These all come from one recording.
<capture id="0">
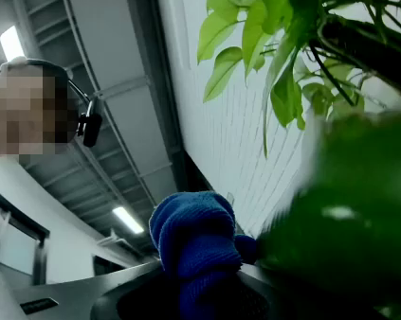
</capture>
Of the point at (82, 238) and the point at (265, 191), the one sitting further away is the point at (82, 238).
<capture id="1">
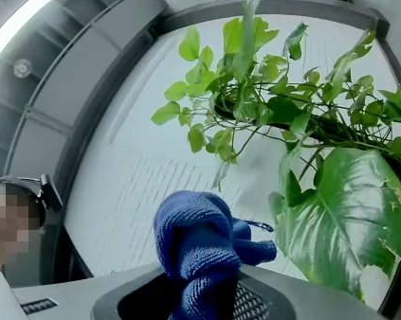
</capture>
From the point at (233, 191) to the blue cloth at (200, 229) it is 0.8 m.
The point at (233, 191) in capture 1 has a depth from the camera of 0.8 m.
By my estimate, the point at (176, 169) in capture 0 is 2.9 m from the camera.
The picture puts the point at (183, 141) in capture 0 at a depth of 2.7 m.
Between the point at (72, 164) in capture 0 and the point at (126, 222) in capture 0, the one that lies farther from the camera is the point at (126, 222) in capture 0.
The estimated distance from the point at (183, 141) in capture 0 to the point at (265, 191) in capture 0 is 2.0 m.
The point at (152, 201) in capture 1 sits 1.0 m from the camera.
